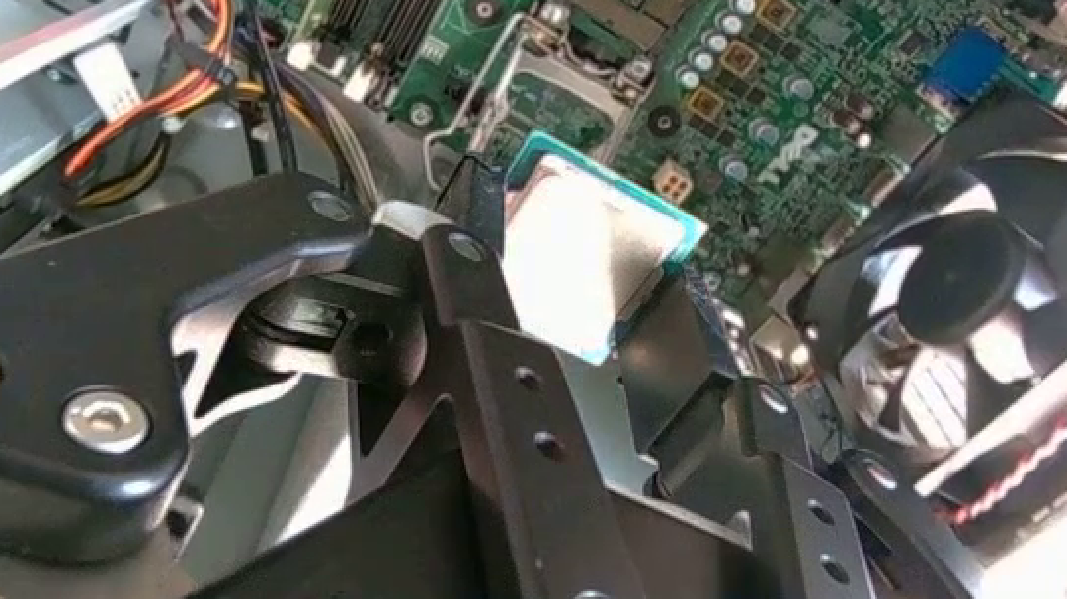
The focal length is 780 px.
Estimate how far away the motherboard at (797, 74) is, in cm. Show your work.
Physical size: about 23.7 cm
Opposite edges: (323, 74), (1058, 74)
Size in pixels = 1058 - 323 = 735 px
Depth = focal length * physical size / size in pixels = 780 * 23.7 / 735 = 25.2 cm
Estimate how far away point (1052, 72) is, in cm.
24.4
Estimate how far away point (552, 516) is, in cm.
7.1
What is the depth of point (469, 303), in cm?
10.1
